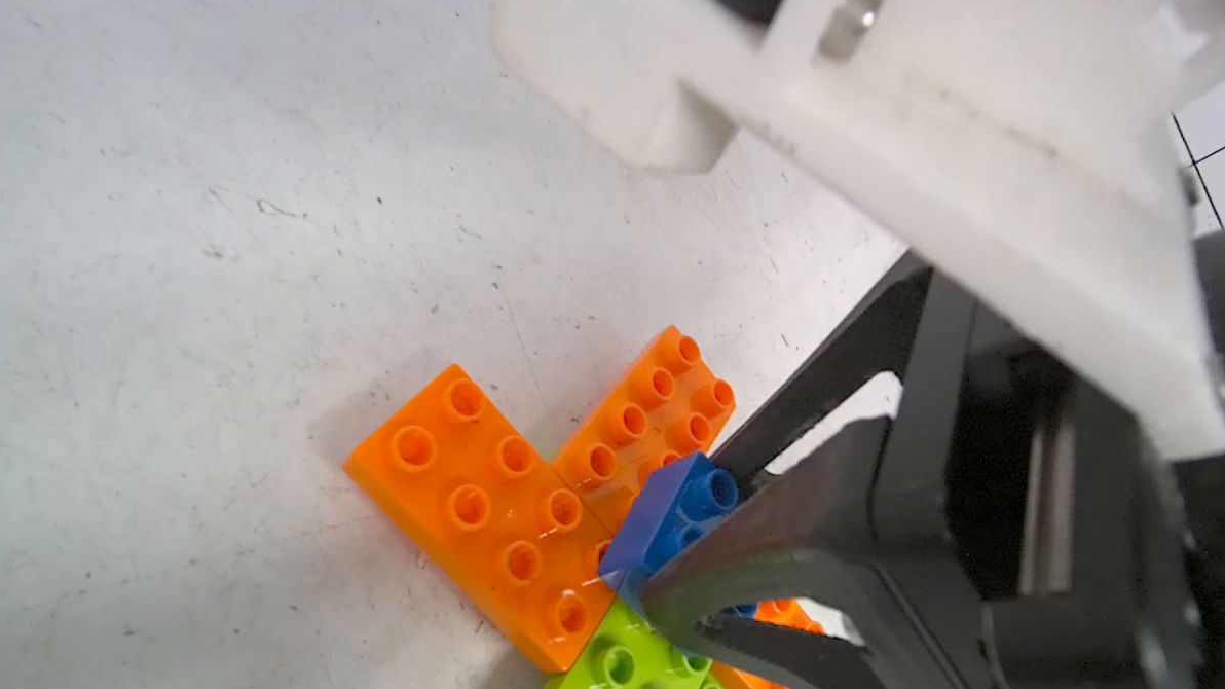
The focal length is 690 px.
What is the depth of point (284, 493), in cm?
14.3
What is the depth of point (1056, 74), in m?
0.069
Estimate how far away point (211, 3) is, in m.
0.164
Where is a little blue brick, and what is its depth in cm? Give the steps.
Position in the image: (675, 520)
Opposite edges: (613, 588), (715, 465)
Apparent size = sqrt((715 - 613)**2 + (588 - 465)**2) = 160 px
True size ~ 3.4 cm
Depth = focal length * true size / apparent size = 690 * 3.4 / 160 = 14.7 cm
